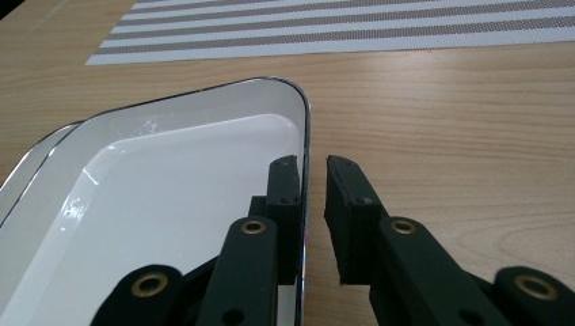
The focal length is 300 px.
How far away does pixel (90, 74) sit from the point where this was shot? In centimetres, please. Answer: 25.9
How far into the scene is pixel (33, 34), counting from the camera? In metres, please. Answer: 0.329
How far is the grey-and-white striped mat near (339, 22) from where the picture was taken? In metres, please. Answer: 0.235
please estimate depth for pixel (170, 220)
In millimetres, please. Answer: 147
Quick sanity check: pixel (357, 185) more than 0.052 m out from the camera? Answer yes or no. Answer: yes
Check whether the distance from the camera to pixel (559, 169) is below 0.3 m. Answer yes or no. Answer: yes
